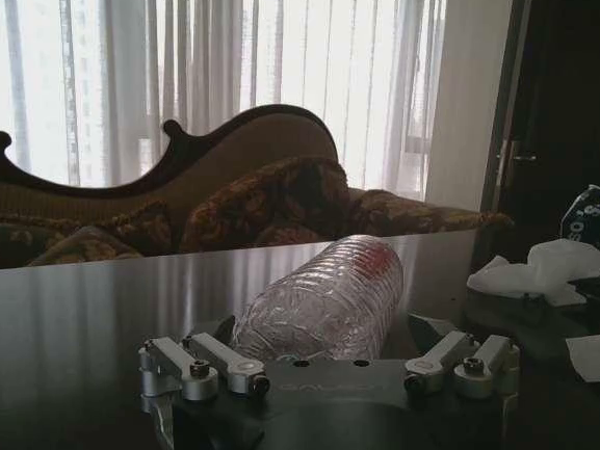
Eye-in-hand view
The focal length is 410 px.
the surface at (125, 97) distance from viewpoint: 6.5 ft
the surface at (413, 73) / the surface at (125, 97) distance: 6.4 ft
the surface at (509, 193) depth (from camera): 6.9 ft
